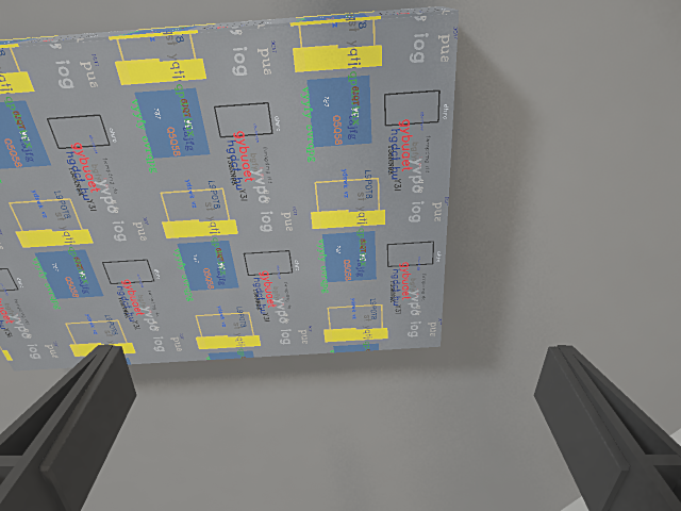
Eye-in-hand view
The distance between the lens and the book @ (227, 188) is 200 millimetres.
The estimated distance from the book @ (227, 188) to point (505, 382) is 221 millimetres.
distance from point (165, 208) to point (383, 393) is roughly 188 millimetres
